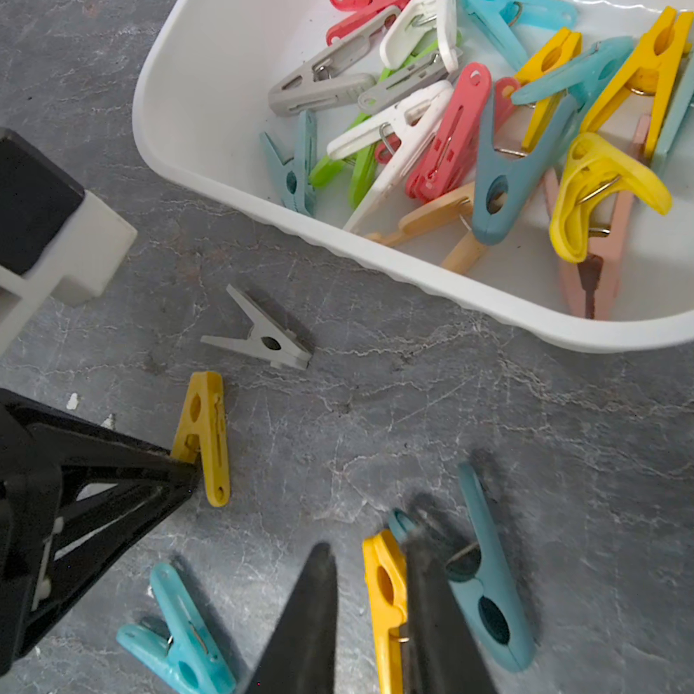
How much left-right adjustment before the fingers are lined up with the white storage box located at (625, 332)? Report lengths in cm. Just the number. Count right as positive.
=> 6
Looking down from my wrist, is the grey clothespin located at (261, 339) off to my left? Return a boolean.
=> true
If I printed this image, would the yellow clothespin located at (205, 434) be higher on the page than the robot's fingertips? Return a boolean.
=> true
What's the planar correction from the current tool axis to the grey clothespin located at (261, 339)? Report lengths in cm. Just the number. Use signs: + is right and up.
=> -5, -2
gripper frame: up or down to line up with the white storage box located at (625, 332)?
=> up
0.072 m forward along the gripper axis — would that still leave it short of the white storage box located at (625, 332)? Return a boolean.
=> false
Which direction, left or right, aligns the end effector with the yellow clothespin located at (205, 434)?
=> left
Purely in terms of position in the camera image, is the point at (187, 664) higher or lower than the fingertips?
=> lower
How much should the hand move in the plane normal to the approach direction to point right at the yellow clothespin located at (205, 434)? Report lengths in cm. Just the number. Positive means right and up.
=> -7, -5
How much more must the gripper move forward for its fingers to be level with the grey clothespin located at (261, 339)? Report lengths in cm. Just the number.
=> 12
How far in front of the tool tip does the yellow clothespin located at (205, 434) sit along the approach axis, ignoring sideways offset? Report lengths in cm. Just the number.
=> 10
